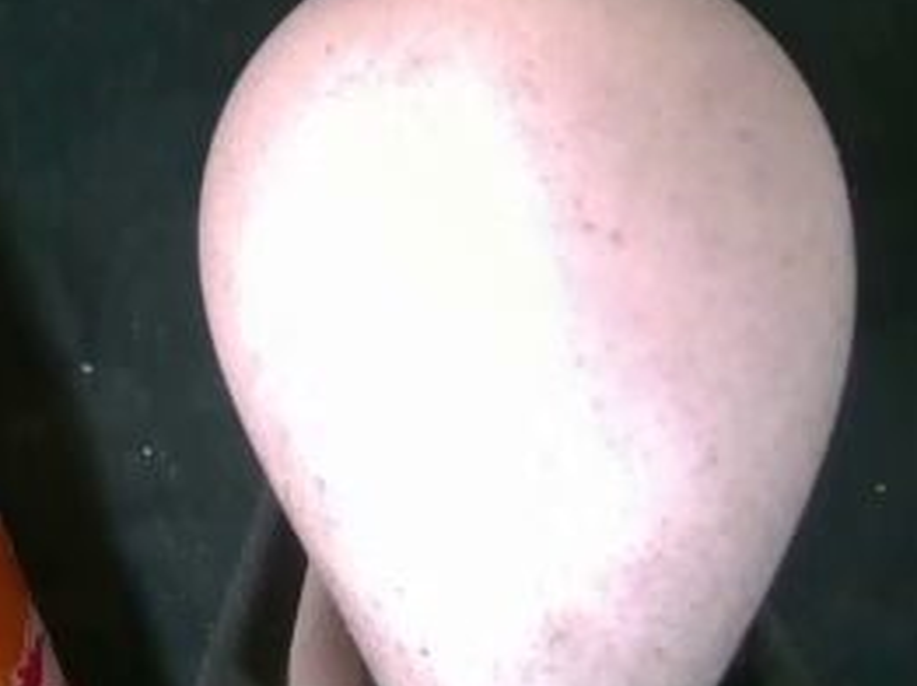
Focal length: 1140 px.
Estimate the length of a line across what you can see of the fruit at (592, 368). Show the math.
Real size ≈ 4.4 cm
Edges: (288, 512), (851, 247)
Size in pixels = √((851 − 288)² + (512 − 247)²) = 622 px
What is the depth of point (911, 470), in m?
0.124
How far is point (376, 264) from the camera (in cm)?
7.6
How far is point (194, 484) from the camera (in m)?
0.127
